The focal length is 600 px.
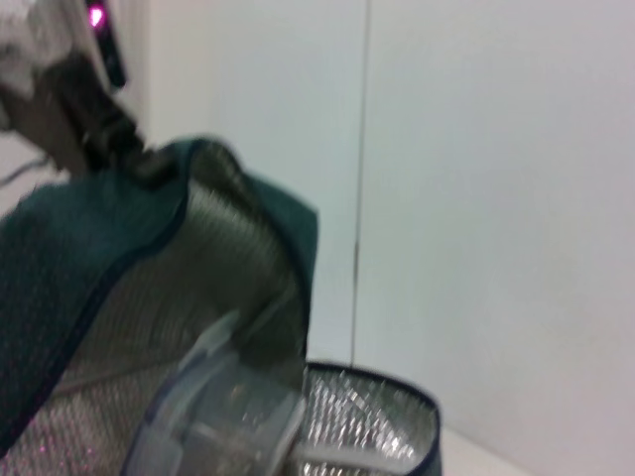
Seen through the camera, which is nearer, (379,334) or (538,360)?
(538,360)

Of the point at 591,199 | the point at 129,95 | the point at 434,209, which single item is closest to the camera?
the point at 591,199

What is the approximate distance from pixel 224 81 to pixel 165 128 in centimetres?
25.5

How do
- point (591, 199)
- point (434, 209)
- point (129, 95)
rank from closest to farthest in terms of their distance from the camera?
point (591, 199), point (434, 209), point (129, 95)

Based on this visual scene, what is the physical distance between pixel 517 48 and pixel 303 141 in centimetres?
28.9

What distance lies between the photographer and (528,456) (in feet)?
1.619

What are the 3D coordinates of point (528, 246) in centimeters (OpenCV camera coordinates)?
(15.5, 0.5, 46.0)

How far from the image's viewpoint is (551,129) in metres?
0.432

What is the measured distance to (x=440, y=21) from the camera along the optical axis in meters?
0.504

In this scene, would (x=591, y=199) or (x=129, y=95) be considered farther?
(x=129, y=95)

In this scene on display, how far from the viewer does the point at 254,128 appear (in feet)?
2.524

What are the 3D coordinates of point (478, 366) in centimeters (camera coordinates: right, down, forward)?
(13.3, 10.9, 52.0)

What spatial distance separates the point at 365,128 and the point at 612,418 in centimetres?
33.1

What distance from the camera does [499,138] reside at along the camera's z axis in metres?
0.467

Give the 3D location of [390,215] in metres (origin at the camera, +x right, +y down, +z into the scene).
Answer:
(0.064, -0.023, 0.580)

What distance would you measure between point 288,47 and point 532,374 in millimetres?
442

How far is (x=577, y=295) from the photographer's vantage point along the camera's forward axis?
1.423 ft

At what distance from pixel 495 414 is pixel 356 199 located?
0.795ft

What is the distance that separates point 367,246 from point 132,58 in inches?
30.13

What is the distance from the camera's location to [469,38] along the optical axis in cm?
48.0

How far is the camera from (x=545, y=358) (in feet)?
1.523

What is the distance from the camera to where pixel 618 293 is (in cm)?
41.0
